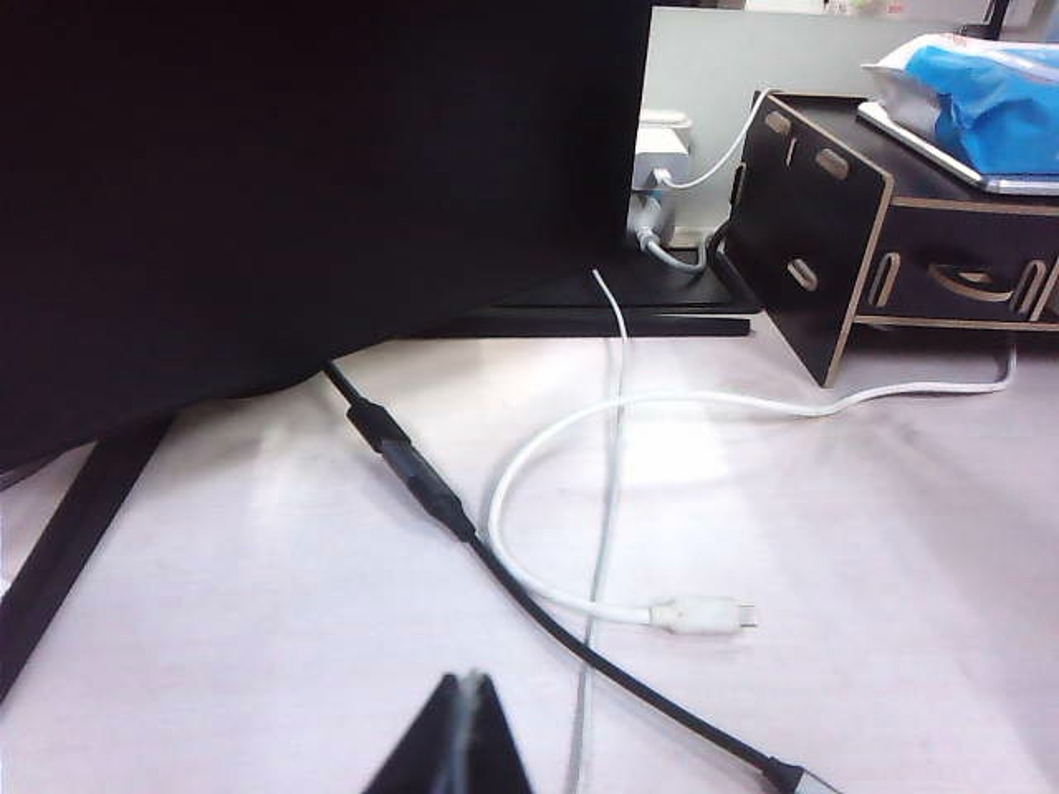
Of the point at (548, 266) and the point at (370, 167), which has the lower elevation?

The point at (548, 266)

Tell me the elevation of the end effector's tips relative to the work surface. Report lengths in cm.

13.6 cm

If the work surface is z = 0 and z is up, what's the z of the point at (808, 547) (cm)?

0.0 cm

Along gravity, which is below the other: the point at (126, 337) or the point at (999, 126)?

The point at (126, 337)

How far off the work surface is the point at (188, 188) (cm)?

13.1 cm

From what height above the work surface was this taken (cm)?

22.1 cm

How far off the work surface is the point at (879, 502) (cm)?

0.0 cm

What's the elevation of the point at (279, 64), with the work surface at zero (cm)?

16.7 cm

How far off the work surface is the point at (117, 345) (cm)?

7.9 cm

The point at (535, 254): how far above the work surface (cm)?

6.7 cm

